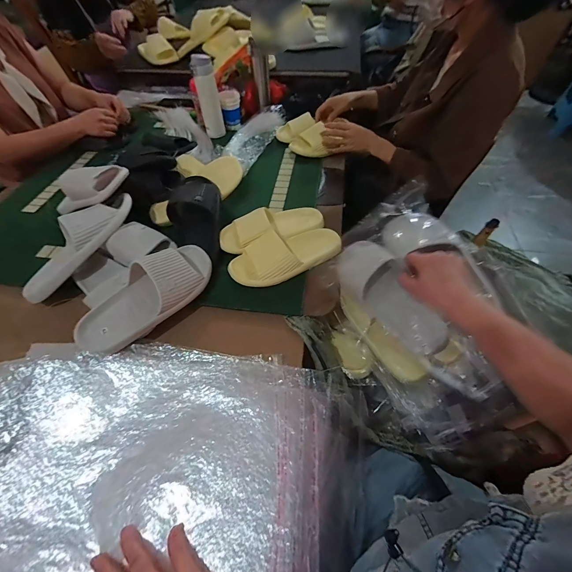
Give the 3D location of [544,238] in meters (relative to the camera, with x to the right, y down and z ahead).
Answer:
(1.440, -0.266, 1.632)

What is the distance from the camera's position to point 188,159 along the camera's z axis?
843mm

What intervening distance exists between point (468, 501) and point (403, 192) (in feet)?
1.650

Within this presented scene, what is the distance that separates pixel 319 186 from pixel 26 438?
31.26 inches

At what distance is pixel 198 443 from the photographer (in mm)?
437

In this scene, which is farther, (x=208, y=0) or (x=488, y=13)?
(x=208, y=0)

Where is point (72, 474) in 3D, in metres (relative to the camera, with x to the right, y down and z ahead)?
(-0.299, 0.264, 0.412)

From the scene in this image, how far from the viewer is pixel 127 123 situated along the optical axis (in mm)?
1043

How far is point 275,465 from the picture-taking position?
1.372 ft

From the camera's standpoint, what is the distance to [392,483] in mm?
494

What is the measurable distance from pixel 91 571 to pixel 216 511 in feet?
0.512

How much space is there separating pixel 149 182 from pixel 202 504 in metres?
0.668

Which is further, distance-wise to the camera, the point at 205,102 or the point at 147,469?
the point at 205,102

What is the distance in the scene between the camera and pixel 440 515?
379 millimetres

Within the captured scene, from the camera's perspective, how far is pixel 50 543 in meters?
0.372

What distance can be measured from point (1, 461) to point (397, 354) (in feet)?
2.093

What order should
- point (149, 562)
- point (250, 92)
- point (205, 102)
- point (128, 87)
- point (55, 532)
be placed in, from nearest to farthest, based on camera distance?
1. point (149, 562)
2. point (55, 532)
3. point (205, 102)
4. point (250, 92)
5. point (128, 87)

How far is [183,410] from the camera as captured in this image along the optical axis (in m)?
0.464

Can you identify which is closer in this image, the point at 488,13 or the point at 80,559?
the point at 80,559

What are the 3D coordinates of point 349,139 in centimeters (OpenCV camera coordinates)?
(18.9, -43.5, 87.1)

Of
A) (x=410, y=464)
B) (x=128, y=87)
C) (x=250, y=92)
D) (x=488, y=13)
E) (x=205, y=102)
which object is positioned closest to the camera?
(x=410, y=464)

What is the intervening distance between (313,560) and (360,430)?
21.5 cm

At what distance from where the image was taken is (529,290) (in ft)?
2.531
